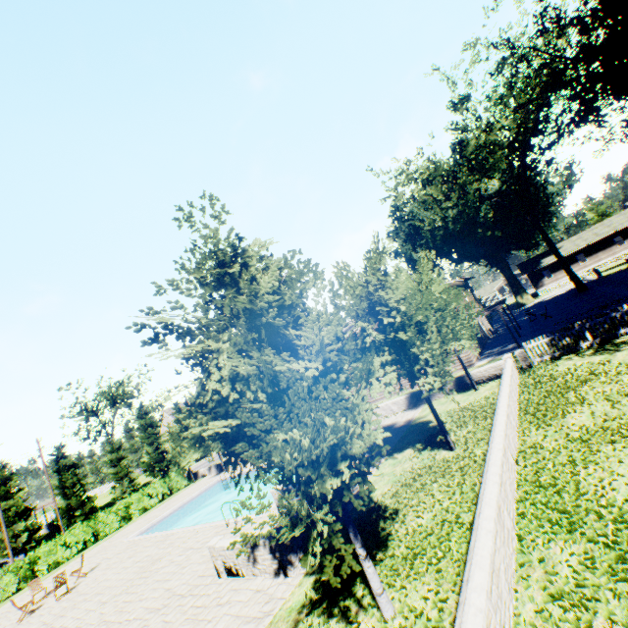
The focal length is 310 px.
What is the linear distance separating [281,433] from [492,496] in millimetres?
4410

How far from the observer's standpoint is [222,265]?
20.7 feet

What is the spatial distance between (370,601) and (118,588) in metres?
13.2

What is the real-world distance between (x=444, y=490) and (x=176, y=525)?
77.2 feet

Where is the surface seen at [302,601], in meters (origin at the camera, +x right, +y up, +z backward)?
(-0.26, -6.52, -7.13)

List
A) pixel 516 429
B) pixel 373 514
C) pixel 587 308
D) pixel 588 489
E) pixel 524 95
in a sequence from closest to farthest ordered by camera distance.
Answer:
1. pixel 588 489
2. pixel 373 514
3. pixel 516 429
4. pixel 524 95
5. pixel 587 308

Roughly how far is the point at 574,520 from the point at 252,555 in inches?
316

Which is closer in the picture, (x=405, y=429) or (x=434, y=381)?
(x=434, y=381)

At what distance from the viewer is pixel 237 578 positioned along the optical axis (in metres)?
9.45

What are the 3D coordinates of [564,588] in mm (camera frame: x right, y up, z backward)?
(3749, -4101, -4695)

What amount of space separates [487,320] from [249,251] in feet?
129

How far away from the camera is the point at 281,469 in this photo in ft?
18.9

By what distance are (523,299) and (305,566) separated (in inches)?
2224

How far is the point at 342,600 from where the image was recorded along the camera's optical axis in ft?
21.6

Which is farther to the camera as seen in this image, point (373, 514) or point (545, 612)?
point (373, 514)

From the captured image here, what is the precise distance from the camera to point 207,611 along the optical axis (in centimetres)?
849

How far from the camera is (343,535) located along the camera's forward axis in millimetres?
9016

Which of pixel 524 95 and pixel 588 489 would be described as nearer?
pixel 588 489

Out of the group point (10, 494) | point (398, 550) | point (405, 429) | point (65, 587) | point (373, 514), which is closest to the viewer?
point (398, 550)

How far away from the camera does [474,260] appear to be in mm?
49000

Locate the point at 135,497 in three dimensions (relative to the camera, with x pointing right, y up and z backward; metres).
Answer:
(-16.05, -16.49, -28.30)

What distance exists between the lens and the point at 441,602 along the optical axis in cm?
543

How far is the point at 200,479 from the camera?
3238 centimetres
